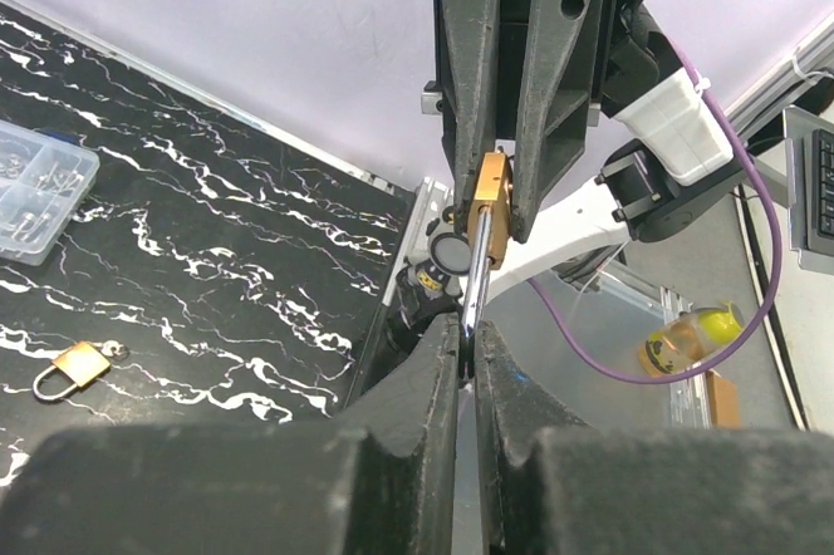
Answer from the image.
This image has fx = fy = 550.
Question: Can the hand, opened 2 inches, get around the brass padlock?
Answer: Yes

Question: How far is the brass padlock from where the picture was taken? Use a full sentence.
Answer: The camera is separated from the brass padlock by 19.8 inches.

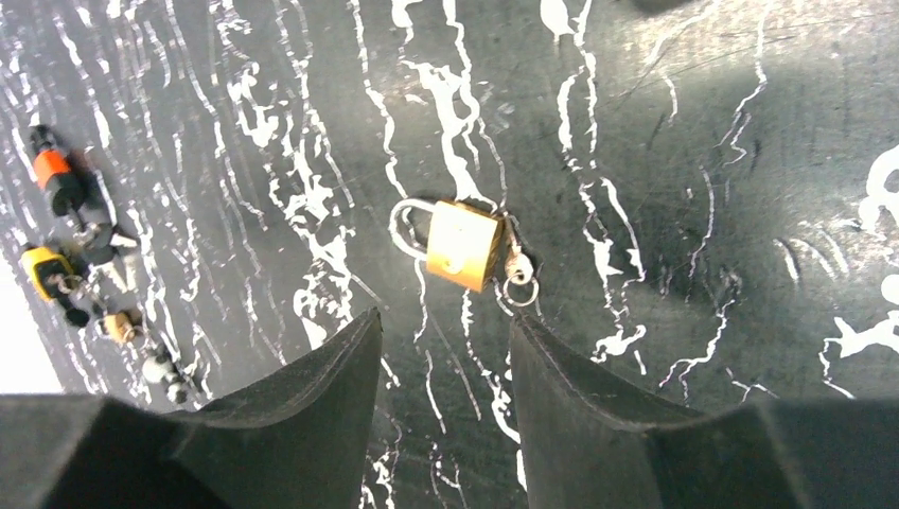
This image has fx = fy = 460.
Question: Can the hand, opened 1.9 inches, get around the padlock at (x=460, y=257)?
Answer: Yes

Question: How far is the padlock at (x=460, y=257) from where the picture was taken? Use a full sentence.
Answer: The camera is separated from the padlock at (x=460, y=257) by 8.4 inches.

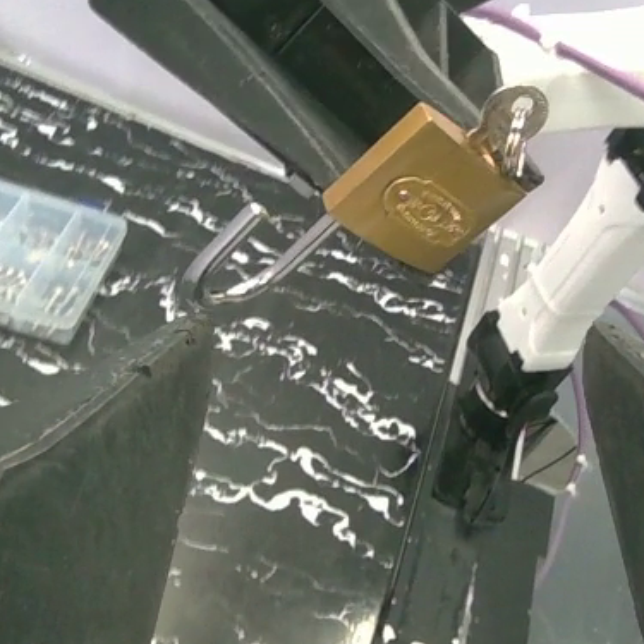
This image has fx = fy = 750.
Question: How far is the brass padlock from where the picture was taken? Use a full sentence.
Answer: The camera is separated from the brass padlock by 6.3 inches.

